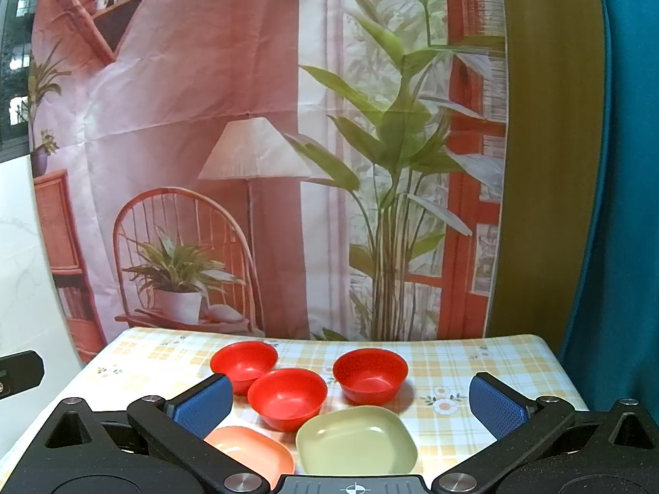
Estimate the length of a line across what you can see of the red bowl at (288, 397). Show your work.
True span ≈ 11.1 cm
Edges: (260, 415), (318, 374)
Apparent span = √((318 − 260)² + (415 − 374)²) = 71 px
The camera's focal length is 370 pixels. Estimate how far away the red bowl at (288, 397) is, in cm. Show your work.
Distance from the camera = focal length × true span ÷ apparent span = 370 × 11.1 ÷ 71 = 57.8 cm
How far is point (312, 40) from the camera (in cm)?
57.9
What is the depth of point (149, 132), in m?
0.682
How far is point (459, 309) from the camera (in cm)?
76.7
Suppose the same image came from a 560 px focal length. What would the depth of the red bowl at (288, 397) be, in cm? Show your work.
Distance from the camera = focal length × true span ÷ apparent span = 560 × 11.1 ÷ 71 = 87.5 cm
